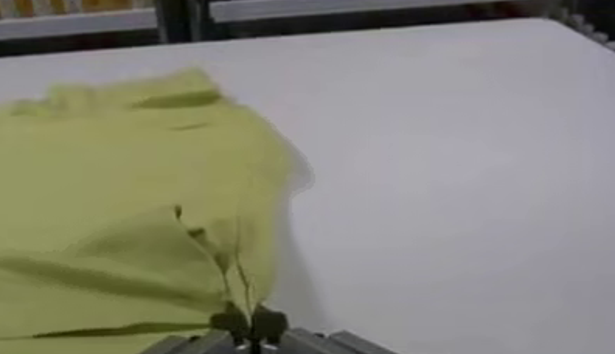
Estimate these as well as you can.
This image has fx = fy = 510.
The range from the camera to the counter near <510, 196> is 13 inches.
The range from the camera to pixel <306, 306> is 10 inches.
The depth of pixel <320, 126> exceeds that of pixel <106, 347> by 7 inches.
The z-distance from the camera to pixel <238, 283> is 10 inches.
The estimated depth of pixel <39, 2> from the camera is 40 inches.
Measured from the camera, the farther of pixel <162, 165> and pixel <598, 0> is pixel <598, 0>.
